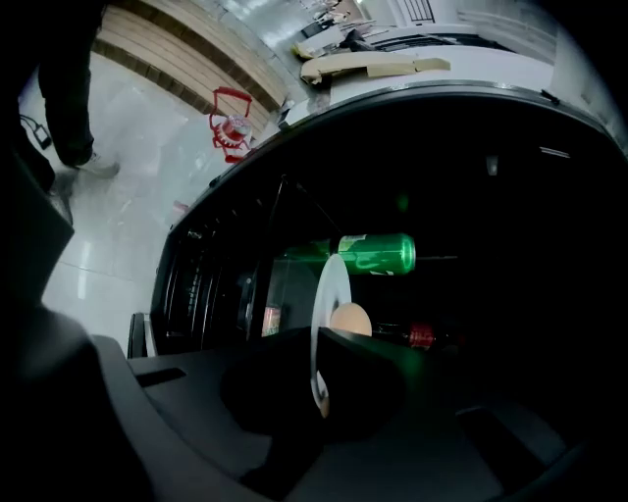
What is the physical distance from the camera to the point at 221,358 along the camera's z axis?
0.198 ft

